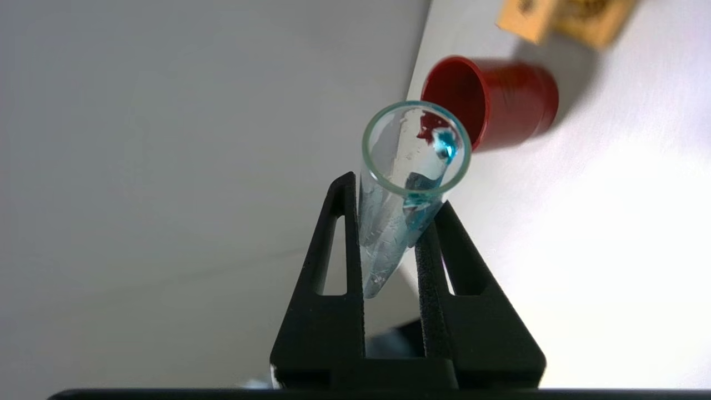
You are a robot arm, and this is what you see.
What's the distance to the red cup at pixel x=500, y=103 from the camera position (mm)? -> approximately 263 mm
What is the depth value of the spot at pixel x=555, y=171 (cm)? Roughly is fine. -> approximately 32 cm
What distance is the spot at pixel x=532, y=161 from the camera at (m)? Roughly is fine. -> approximately 0.33 m
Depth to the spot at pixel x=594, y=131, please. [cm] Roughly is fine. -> approximately 28 cm
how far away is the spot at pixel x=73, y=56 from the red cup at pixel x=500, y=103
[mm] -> approximately 365 mm
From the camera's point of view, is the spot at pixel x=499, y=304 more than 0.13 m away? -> no
